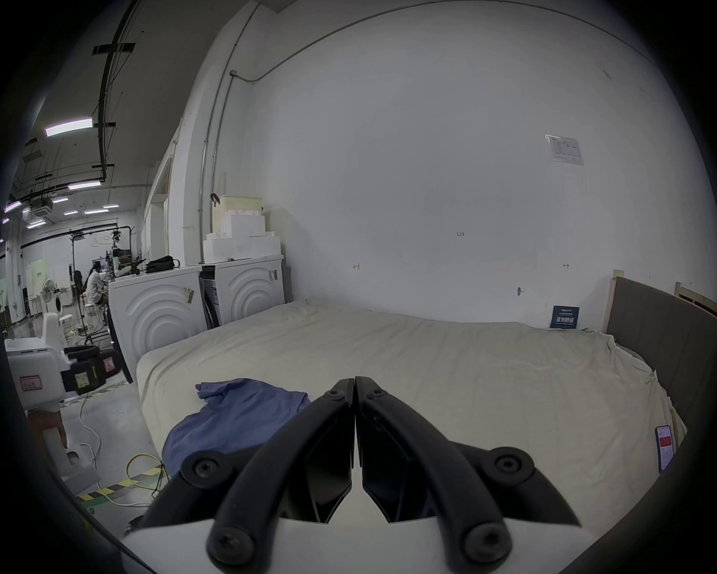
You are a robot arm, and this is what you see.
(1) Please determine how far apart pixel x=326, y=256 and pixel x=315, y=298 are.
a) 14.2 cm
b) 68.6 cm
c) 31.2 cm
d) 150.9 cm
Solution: c
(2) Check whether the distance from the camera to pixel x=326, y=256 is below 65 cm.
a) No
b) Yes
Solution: a
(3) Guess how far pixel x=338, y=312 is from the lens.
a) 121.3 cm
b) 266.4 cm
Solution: a
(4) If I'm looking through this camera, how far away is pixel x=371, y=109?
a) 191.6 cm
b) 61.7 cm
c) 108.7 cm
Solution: c
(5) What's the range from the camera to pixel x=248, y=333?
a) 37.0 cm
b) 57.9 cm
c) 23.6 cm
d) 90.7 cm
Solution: d
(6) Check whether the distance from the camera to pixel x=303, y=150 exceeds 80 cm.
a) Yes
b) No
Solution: a
